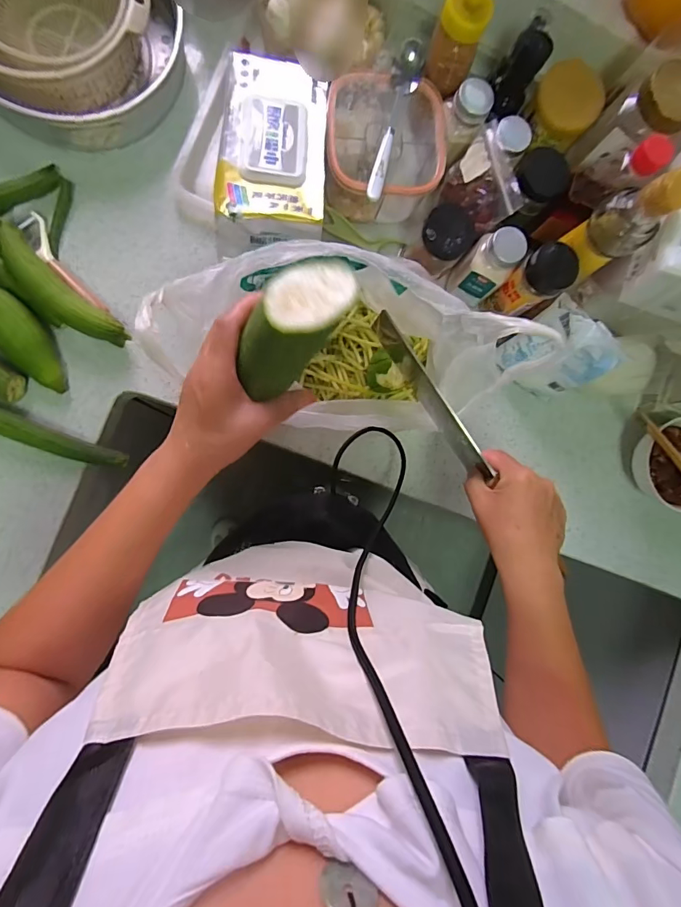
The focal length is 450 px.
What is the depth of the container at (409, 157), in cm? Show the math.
Edge pixels: (385, 72), (385, 224)
True size ≈ 18.6 cm
Size in the image = 224 - 72 = 152 px
Depth = focal length × true size / size in the image = 450 × 18.6 / 152 = 55.1 cm
